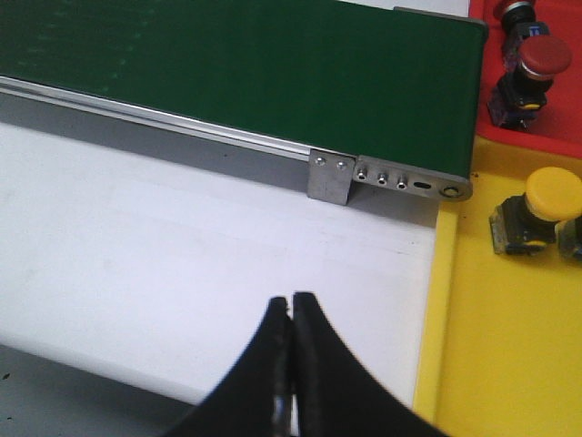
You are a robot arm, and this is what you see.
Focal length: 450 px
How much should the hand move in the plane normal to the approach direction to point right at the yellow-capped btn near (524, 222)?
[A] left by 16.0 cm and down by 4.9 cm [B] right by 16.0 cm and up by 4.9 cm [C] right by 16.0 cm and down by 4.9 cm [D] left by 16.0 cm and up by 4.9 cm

C

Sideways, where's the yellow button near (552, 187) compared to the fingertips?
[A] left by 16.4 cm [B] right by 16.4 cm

B

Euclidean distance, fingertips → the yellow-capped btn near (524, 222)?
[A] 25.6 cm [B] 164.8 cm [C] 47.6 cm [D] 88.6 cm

A

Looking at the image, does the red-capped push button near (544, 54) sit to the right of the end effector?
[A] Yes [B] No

A

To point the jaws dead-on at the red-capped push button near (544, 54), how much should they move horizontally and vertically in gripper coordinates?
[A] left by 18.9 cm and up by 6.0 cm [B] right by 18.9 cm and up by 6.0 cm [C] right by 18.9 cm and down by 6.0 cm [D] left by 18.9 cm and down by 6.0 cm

B

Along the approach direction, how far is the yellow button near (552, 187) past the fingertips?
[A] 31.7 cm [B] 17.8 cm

B

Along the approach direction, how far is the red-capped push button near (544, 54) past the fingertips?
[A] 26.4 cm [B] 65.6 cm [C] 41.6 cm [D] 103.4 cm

A

